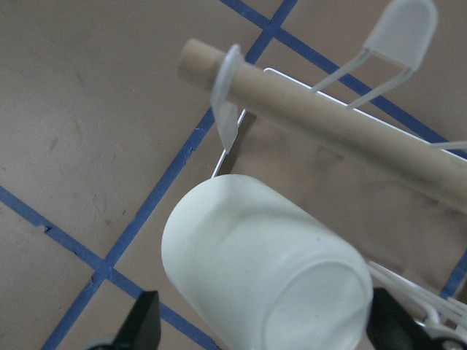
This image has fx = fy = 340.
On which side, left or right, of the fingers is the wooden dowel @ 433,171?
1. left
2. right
2
